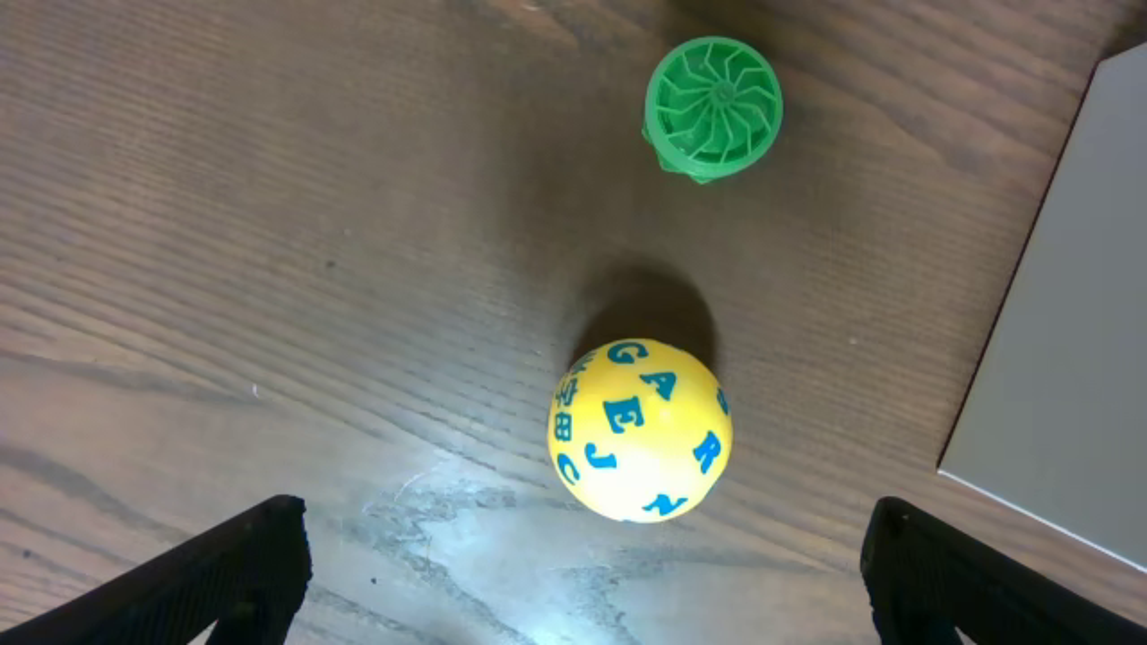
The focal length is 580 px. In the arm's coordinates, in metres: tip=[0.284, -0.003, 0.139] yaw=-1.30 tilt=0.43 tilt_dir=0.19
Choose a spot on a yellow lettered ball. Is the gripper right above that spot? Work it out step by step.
Yellow lettered ball: at (640, 430)
Spot straight below the gripper: (563, 417)
Error right in the picture ≈ 0.024 m
Error up in the picture ≈ -0.002 m
Picture right, in the arm's axes = (cos(yaw), sin(yaw)) = (cos(-1.30), sin(-1.30)) = (0.267, -0.964)
Picture up, in the arm's axes = (-sin(yaw), cos(yaw)) = (0.964, 0.267)
Move = error right · picture right + error up · picture up = 0.024 · (0.267, -0.964) + (-0.002) · (0.964, 0.267) = (0.004, -0.024) m
Target = tip + move = (0.284, -0.003) + (0.004, -0.024) = (0.288, -0.027) m
Length of the move = √(0.004² + (-0.024)²) = 0.024 m
Lined up (within 0.02 m)? 0.024 ≥ 0.02, so no
